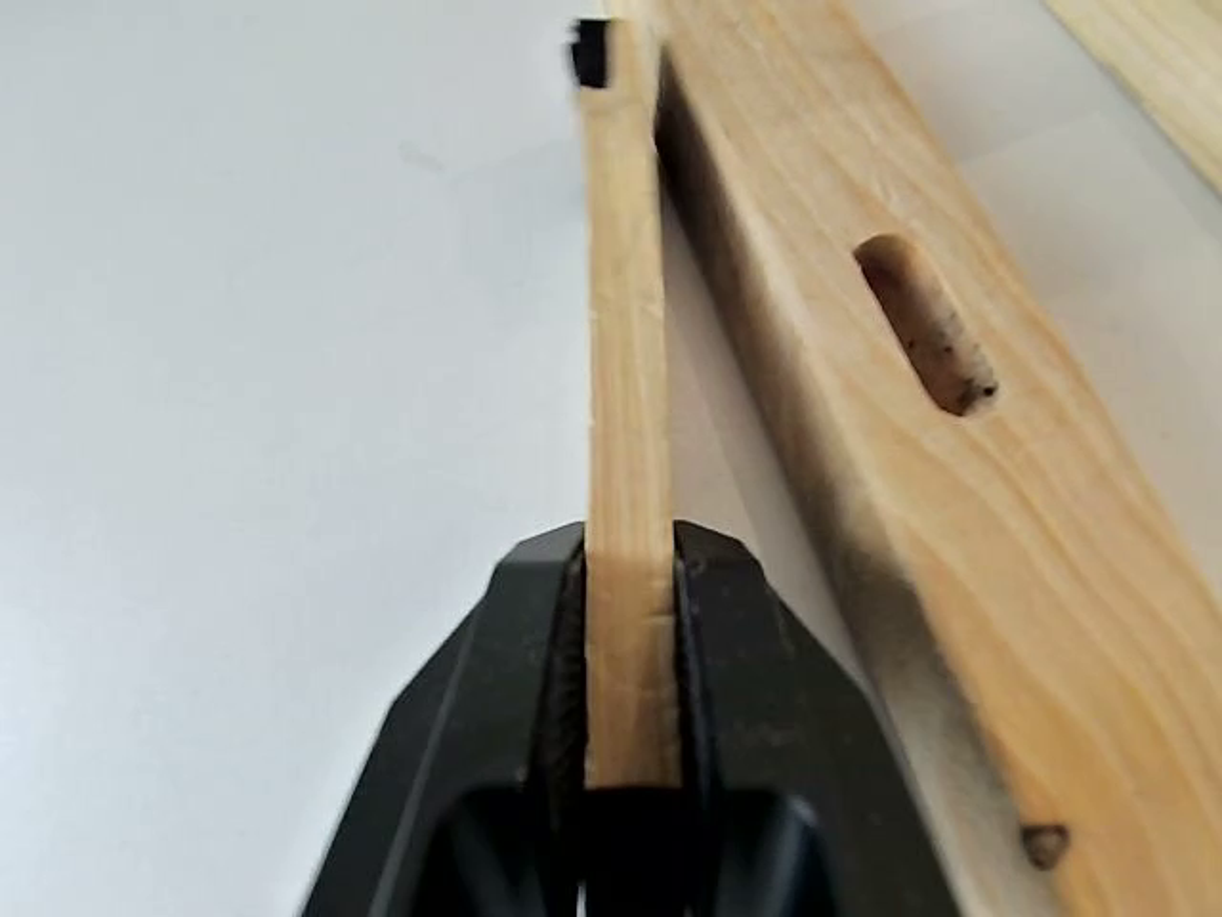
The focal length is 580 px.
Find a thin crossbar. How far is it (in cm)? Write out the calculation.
Position in the image: (623, 346)
Edges: (590, 394), (666, 393)
Span in pixels = √((666 - 590)² + (394 - 393)²) = 76 px
Actual span ≈ 1.1 cm
Distance from the camera = focal length · actual span / span in pixels = 580 · 1.1 / 76 = 8.4 cm
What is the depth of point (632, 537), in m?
0.075
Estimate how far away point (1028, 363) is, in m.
0.082
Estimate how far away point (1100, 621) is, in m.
0.069
